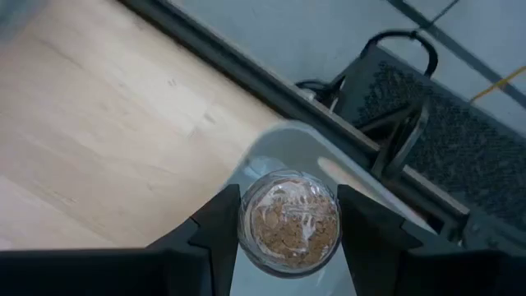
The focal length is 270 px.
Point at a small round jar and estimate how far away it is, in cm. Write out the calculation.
Position in the image: (289, 231)
Edges: (289, 170), (289, 277)
Span in the image = 277 - 170 = 107 px
True span: about 3.6 cm
Depth = focal length * true span / span in the image = 270 * 3.6 / 107 = 9.1 cm
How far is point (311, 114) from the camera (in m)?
0.23
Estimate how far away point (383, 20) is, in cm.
132.2
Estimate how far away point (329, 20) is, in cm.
126.1
